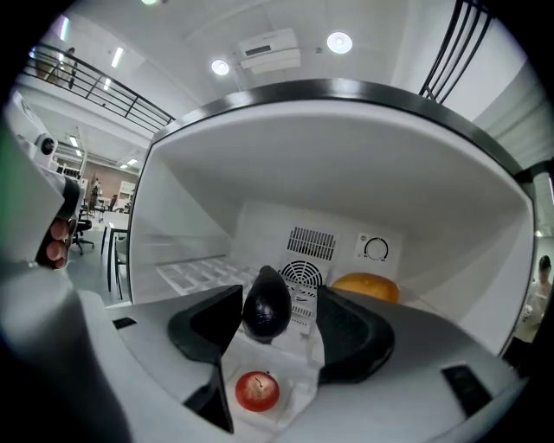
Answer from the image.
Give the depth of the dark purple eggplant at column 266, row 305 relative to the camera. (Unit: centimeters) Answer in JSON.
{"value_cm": 7.7}

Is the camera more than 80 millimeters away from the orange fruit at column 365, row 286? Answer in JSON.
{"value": true}

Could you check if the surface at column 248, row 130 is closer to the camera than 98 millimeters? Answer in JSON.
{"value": true}

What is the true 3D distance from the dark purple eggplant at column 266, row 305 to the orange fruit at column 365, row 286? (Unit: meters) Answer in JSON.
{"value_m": 0.124}

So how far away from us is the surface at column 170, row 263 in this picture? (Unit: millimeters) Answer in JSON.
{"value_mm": 161}

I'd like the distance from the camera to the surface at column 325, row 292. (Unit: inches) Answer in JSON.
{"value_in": 3.0}

